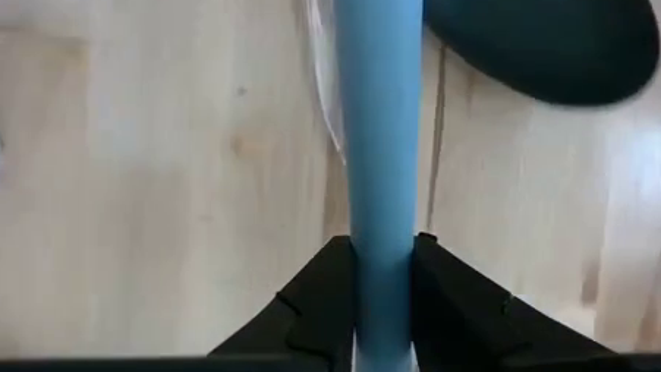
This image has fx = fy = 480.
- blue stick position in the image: 375,95
